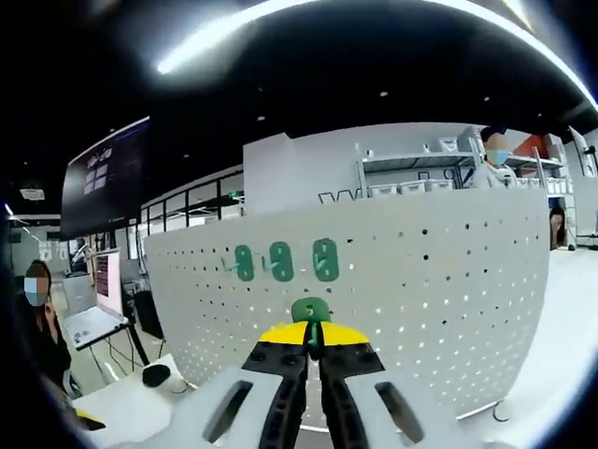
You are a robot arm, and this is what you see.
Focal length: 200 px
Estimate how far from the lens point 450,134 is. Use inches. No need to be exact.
Depth: 86in.

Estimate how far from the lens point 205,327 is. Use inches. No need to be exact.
Depth: 10in.

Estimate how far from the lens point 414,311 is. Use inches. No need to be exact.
Depth: 7in.

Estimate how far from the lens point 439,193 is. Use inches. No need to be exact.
Depth: 7in.

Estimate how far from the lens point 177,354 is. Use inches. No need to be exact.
Depth: 12in.

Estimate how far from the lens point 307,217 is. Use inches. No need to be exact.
Depth: 8in.

